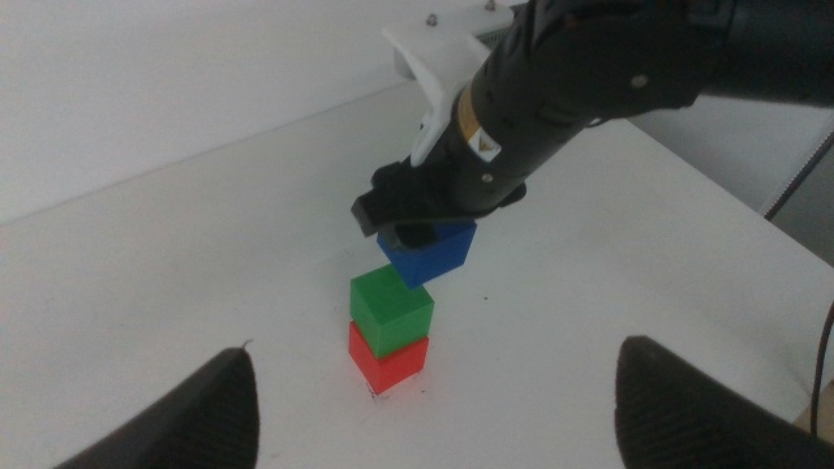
sideways move to the green cube @ x=392, y=308 ... 2.2 centimeters to the left
range to the green cube @ x=392, y=308 ... 44.9 centimeters
TCP to the blue cube @ x=421, y=265 along tool axis ... 26.5 centimeters
